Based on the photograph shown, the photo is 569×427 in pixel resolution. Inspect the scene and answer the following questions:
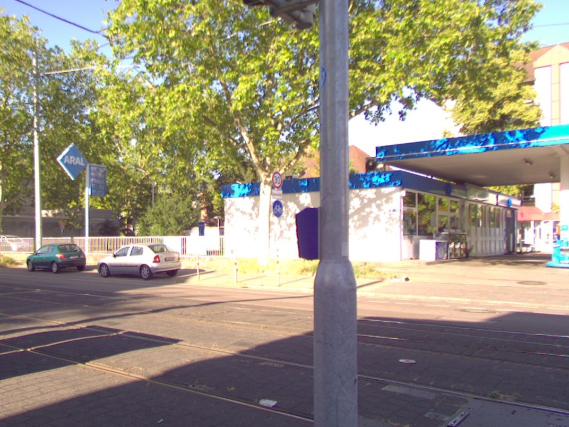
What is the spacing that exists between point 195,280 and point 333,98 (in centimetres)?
1891

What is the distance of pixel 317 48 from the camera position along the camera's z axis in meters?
1.96

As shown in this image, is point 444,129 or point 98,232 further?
point 444,129

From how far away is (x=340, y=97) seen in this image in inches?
76.7

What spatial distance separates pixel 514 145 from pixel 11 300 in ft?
60.4

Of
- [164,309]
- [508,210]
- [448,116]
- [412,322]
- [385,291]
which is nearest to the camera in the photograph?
[412,322]

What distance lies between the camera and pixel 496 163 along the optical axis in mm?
26153

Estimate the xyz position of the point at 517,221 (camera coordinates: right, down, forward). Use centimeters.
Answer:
(1779, 67, 4508)

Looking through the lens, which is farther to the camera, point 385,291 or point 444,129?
point 444,129

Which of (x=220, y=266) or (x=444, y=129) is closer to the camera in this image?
(x=220, y=266)

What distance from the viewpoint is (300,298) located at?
540 inches

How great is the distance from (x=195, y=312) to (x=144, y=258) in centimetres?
1160

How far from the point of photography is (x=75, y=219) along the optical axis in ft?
164

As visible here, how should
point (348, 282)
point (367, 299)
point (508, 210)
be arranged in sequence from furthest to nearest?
1. point (508, 210)
2. point (348, 282)
3. point (367, 299)

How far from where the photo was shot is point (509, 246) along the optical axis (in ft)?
149

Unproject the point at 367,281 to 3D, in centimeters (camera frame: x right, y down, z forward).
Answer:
(266, 223, 1834)

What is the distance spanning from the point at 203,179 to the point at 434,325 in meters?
50.3

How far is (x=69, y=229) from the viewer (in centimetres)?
5127

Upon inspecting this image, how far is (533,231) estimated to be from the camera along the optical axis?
52362mm

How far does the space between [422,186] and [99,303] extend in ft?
61.0

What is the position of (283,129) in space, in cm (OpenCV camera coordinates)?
(-9, -335, 2220)

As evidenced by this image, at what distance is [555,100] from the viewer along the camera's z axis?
5491 cm

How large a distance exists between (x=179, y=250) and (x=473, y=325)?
18273 mm
